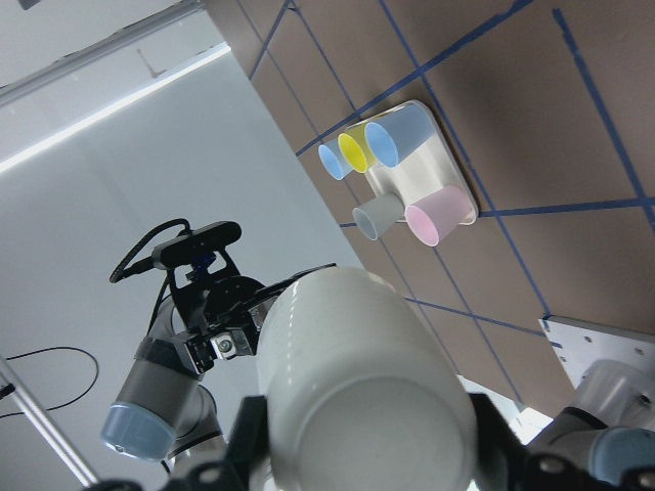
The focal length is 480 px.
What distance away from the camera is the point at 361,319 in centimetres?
15.0

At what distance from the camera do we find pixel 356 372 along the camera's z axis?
5.11 inches

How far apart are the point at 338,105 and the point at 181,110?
157.7 centimetres

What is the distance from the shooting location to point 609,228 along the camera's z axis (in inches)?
21.87

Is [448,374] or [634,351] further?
[634,351]

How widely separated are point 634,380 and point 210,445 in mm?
532

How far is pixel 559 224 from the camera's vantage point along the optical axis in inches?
24.44

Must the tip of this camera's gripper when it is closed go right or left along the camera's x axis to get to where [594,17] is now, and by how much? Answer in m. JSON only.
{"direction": "right", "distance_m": 0.226}

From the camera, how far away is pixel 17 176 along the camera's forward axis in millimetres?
2067

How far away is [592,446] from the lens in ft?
1.67

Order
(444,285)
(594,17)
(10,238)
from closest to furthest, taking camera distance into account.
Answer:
(594,17) → (444,285) → (10,238)

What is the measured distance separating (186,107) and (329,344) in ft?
7.76

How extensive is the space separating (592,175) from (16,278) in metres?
2.28

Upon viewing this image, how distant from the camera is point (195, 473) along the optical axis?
10.8 cm

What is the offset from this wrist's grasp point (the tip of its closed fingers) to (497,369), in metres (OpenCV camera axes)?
(0.350, 0.205, 0.857)

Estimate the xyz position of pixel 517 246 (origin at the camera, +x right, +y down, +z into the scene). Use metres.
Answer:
(0.288, -0.002, 0.727)

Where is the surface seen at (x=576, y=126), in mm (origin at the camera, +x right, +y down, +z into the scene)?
(266, -130, 510)

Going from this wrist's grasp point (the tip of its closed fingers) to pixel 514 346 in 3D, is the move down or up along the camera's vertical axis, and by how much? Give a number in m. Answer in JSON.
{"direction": "down", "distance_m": 0.131}

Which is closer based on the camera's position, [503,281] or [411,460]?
[411,460]

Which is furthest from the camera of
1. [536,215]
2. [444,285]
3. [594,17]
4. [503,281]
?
[444,285]

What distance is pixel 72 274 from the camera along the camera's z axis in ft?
7.03

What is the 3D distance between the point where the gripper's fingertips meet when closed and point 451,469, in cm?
3.5

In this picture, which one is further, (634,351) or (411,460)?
(634,351)

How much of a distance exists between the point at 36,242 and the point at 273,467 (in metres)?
2.34

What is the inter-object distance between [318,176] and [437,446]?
45.10 inches

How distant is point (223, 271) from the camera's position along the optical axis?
0.47m

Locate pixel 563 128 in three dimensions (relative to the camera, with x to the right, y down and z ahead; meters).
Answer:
(0.259, -0.131, 0.525)
